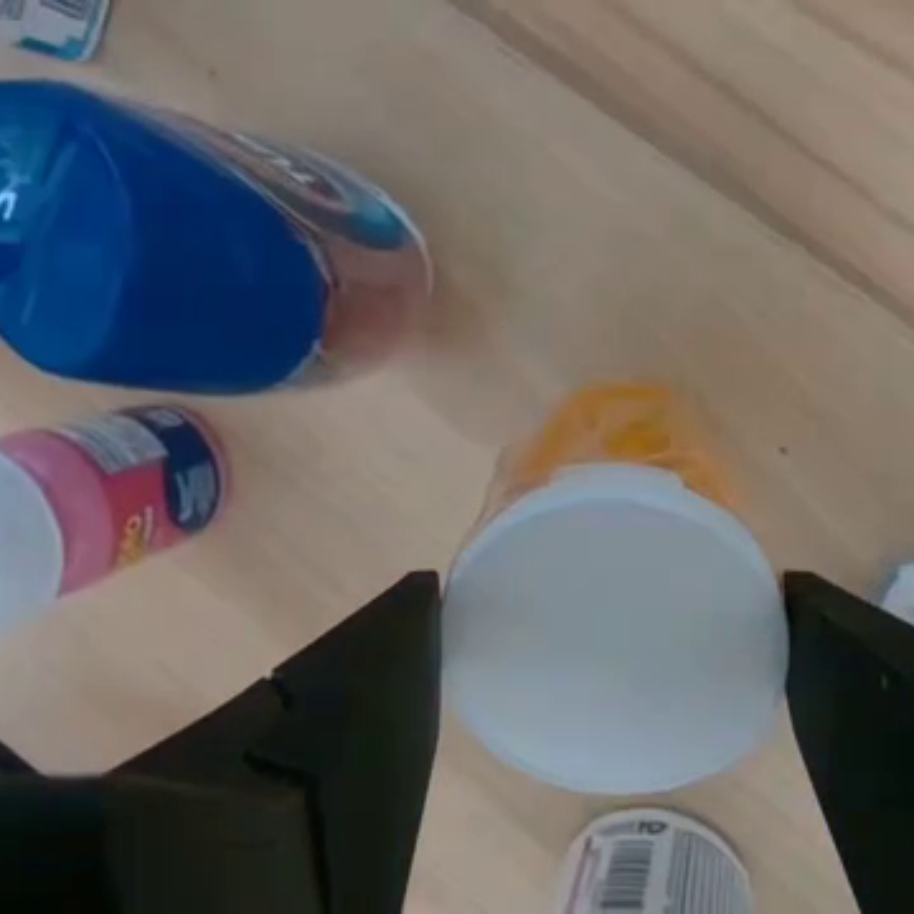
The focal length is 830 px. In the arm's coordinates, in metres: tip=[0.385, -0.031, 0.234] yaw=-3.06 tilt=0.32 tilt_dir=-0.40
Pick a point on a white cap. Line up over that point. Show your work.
White cap: at (613, 610)
Where the gripper would land: (618, 603)
Gap right in the picture ≈ 0.000 m
Gap up in the picture ≈ 0.000 m
Picture right, in the arm's axes = (cos(yaw), sin(yaw)) = (cos(-3.06), sin(-3.06)) = (-0.997, -0.082)
Picture up, in the arm's axes = (-sin(yaw), cos(yaw)) = (0.082, -0.997)
Move = gap right × picture right + gap up × picture up = 0.000 × (-0.997, -0.082) + 0.000 × (0.082, -0.997) = (0.000, 0.000) m
Goal = tip + move = (0.385, -0.031) + (0.000, 0.000) = (0.385, -0.031) m
Length of the move = √(0.000² + 0.000²) = 0.000 m
Lined up already (within 0.02 m)? 0.000 < 0.02, so yes
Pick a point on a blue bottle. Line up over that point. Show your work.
Blue bottle: at (173, 255)
Where the gripper would land: (618, 603)
Gap right in the picture ≈ -0.067 m
Gap up in the picture ≈ 0.046 m
Picture right, in the arm's axes = (cos(yaw), sin(yaw)) = (cos(-3.06), sin(-3.06)) = (-0.997, -0.082)
Picture up, in the arm's axes = (-sin(yaw), cos(yaw)) = (0.082, -0.997)
Move = gap right × picture right + gap up × picture up = -0.067 × (-0.997, -0.082) + 0.046 × (0.082, -0.997) = (0.071, -0.040) m
Goal = tip + move = (0.385, -0.031) + (0.071, -0.040) = (0.456, -0.071) m
Length of the move = √(0.071² + (-0.040)²) = 0.081 m
Lined up already (within 0.02 m)? 0.081 ≥ 0.02, so no
